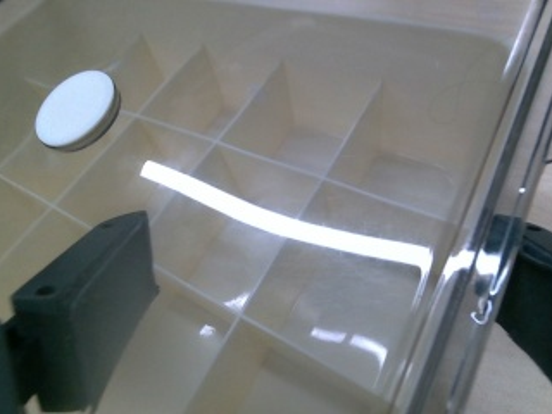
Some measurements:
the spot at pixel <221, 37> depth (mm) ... 213
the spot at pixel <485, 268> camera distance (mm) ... 74
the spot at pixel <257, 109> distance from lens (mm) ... 195
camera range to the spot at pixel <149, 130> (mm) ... 203
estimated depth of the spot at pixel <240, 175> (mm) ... 188
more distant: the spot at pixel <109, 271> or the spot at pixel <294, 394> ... spot at pixel <294, 394>
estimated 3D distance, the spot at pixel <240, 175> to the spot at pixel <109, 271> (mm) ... 120
